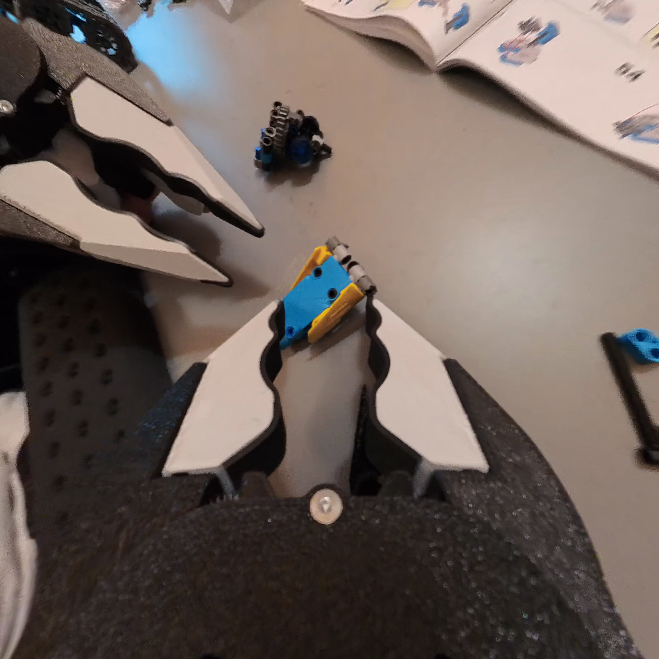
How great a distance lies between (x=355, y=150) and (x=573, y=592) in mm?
233

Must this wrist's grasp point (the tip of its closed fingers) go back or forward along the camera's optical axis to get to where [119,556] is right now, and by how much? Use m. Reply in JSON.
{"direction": "back", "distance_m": 0.104}

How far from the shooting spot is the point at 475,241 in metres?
0.157

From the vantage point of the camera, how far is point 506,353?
0.136m

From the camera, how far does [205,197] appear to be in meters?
0.140

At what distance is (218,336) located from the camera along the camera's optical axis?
0.186 metres

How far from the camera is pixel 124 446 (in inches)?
2.60

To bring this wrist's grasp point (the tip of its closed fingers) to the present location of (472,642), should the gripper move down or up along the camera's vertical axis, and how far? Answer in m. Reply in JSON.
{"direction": "down", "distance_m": 0.057}

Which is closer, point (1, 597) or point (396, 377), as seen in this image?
point (396, 377)

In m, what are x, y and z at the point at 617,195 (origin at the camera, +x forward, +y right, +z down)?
(0.142, 0.149, -0.069)

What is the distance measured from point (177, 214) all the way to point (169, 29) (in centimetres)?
29.6

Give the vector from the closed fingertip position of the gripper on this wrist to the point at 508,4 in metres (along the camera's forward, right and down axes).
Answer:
(0.043, 0.127, -0.214)

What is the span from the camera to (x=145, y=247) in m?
0.129

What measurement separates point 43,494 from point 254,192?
0.778ft

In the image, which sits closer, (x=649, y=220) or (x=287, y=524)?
(x=287, y=524)

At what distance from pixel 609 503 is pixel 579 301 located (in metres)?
0.087

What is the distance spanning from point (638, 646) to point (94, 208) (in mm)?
274

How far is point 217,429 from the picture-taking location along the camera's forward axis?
0.070 m

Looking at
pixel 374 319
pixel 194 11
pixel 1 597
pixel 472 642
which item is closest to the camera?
pixel 472 642

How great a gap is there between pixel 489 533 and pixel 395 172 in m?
0.197

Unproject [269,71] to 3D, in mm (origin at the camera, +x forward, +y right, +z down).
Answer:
(256, -55, -239)

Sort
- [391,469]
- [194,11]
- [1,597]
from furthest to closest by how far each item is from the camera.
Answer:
1. [194,11]
2. [1,597]
3. [391,469]

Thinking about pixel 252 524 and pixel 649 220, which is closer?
pixel 252 524

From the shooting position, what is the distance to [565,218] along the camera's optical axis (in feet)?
0.481

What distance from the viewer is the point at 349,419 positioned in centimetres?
14.7

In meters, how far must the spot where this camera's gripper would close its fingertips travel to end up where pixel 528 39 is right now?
0.205

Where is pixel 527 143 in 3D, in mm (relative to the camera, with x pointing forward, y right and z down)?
(164, 118, -111)
